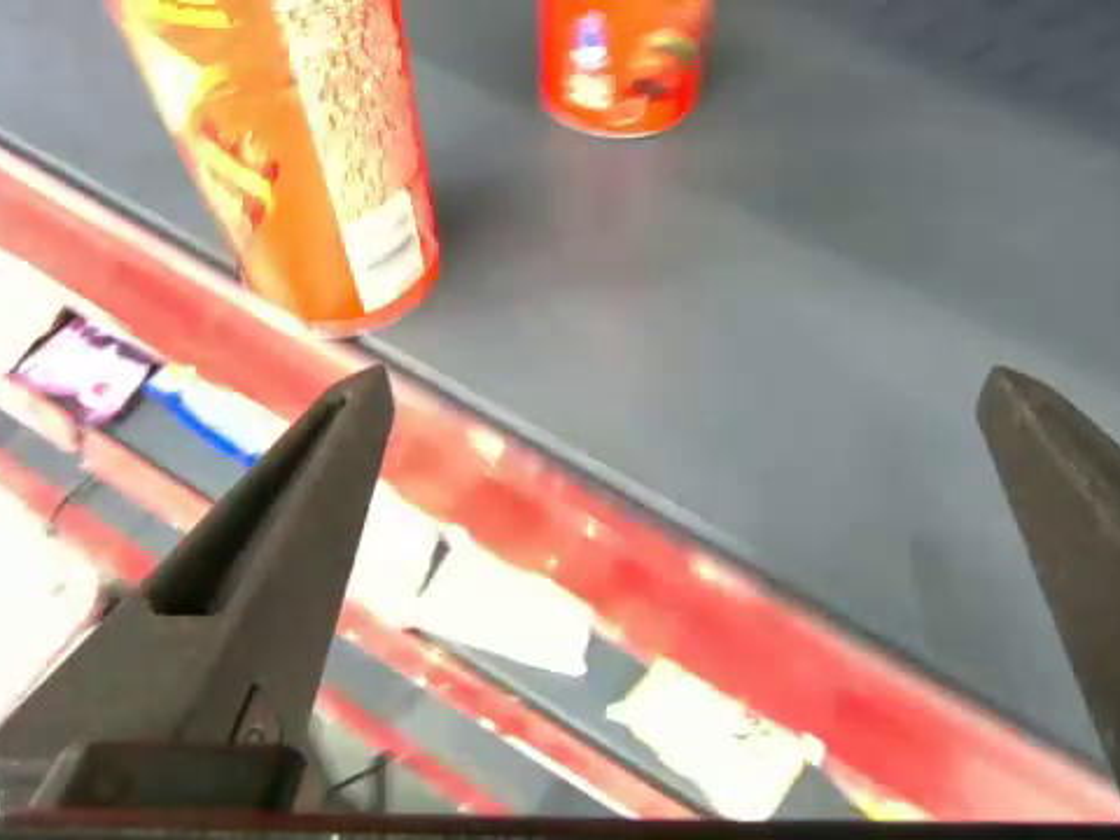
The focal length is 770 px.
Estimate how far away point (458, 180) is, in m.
0.30
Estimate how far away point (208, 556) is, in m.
0.08
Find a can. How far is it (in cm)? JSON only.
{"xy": [276, 73], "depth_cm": 17.9}
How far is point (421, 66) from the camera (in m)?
0.34
